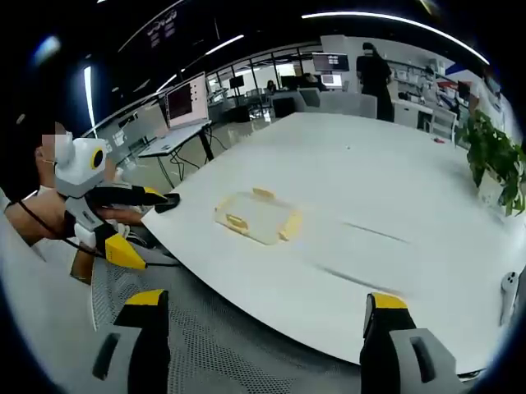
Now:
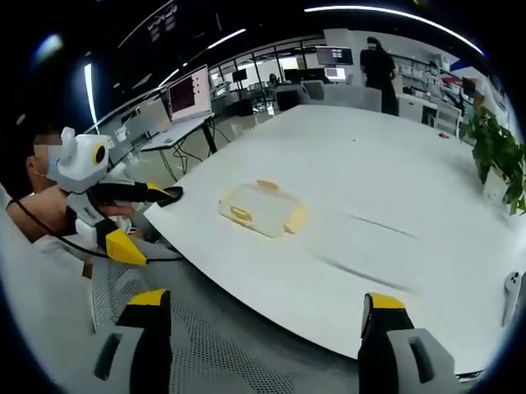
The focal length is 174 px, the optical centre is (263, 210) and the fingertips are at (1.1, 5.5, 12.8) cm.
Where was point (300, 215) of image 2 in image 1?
[295, 222]
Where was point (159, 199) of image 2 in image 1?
[157, 202]
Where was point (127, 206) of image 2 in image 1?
[124, 209]
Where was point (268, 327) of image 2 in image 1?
[264, 332]
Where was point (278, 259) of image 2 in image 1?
[273, 266]
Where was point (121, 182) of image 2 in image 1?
[118, 186]
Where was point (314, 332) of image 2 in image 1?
[311, 338]
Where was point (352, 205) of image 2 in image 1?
[347, 212]
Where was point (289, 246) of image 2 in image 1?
[284, 253]
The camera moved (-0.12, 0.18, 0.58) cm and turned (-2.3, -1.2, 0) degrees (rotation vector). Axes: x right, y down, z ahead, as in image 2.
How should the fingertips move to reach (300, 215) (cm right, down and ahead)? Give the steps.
In image 1: (295, 222)
Lens distortion: small
Corrected for the turn = (295, 222) rotated by (2.3, 1.2, 0) degrees = (299, 215)
Shift in x = 299 - 300 = -1 px, too small to triangulate
Depth by eye ≈ 32.9 cm
Right of the camera = (x - centre x) × depth / focal length = (300 - 263) × 32.9 / 174 = 7.0 cm
Down from the camera = (y - centre y) × depth / focal length = (215 - 210) × 32.9 / 174 = 0.9 cm
Offset = (right, down, depth) - fingertips = (7.0, 0.9, 32.9) - (1.1, 5.5, 12.8) = (5.9, -4.6, 20.1) cm
Between the fingers? no
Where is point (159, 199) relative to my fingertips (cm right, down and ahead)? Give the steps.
In image 1: (157, 202)
Lens distortion: too large to triangulate
Depth by eye ≈ 23.9 cm
Right of the camera ≈ -16.5 cm
Down from the camera ≈ -1.8 cm
Offset = (right, down, depth) - fingertips = (-16.5, -1.8, 23.9) - (1.1, 5.5, 12.8) = (-17.6, -7.3, 11.1) cm
Between the fingers? no
